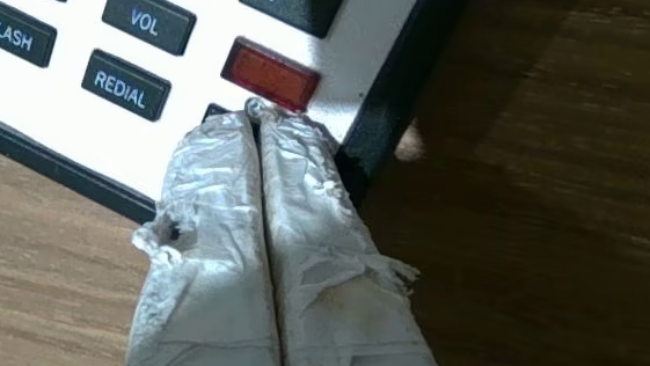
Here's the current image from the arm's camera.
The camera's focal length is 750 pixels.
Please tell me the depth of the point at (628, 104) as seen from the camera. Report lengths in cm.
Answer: about 14.1 cm
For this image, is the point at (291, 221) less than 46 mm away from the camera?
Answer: no
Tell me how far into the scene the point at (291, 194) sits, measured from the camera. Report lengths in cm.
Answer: about 10.0 cm
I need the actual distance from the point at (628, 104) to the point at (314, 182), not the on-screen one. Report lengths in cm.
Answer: about 6.8 cm
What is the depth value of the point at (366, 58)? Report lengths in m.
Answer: about 0.111 m
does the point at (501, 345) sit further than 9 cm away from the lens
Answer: yes
